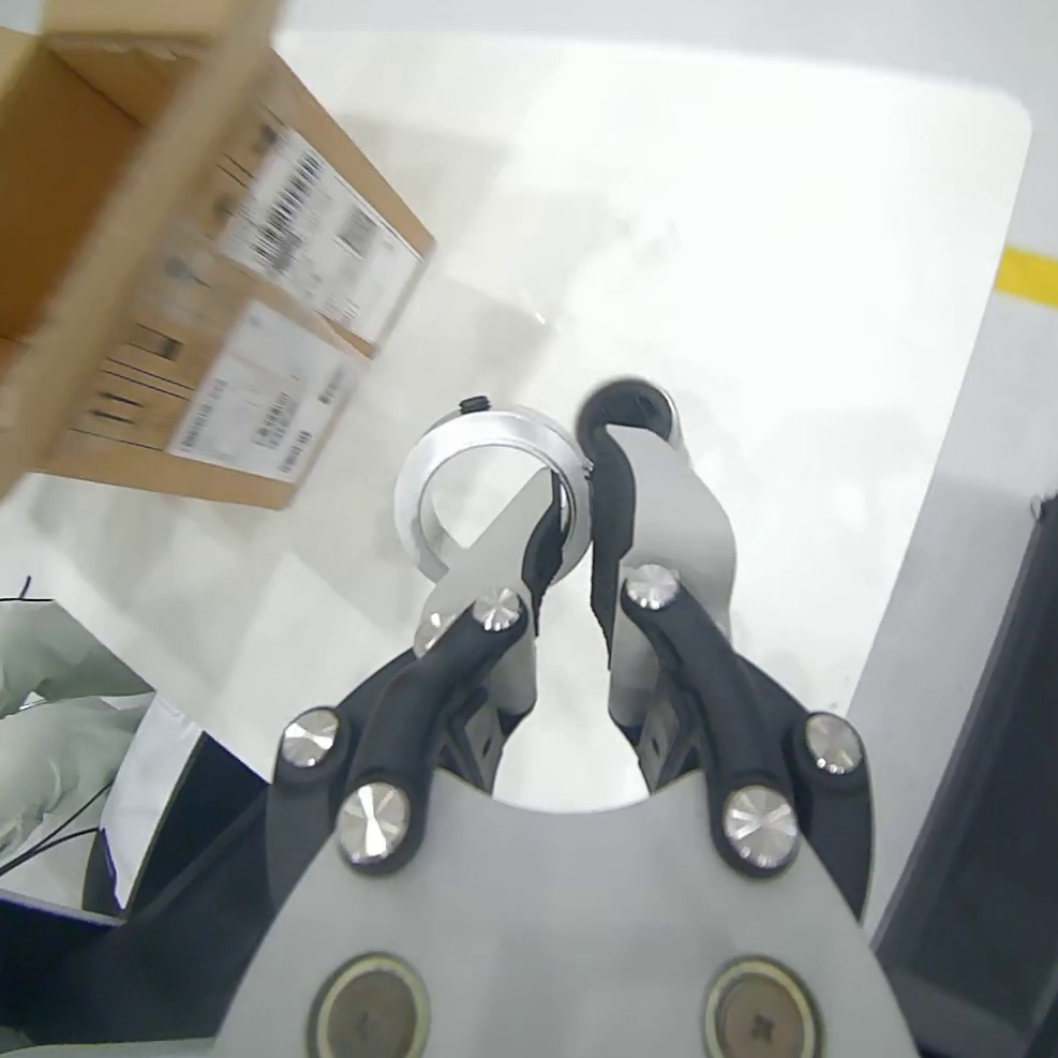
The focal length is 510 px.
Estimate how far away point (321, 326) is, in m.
0.326
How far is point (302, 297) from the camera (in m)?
0.305
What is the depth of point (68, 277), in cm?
41.6
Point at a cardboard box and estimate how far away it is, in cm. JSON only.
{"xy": [167, 269], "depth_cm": 23.6}
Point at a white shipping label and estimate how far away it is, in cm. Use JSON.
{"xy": [301, 231], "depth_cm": 28.4}
